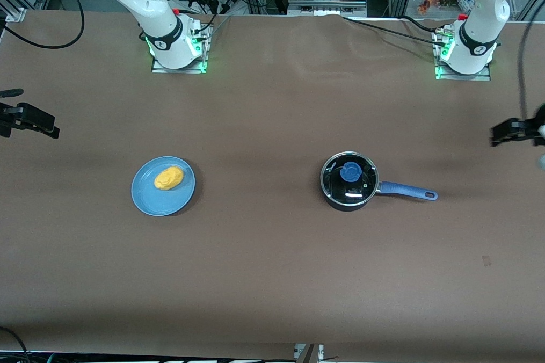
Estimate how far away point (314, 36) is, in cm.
129.5
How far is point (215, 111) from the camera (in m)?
1.202
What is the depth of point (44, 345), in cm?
96.4
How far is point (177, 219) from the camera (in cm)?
108.2
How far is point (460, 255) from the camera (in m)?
1.046
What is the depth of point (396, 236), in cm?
106.8
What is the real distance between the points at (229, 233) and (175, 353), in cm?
35.6
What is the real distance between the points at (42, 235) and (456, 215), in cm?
127.0
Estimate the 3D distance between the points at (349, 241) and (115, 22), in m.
1.198
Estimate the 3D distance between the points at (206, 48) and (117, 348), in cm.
102.1
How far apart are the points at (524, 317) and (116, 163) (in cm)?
133.0
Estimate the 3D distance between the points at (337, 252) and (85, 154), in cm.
88.4
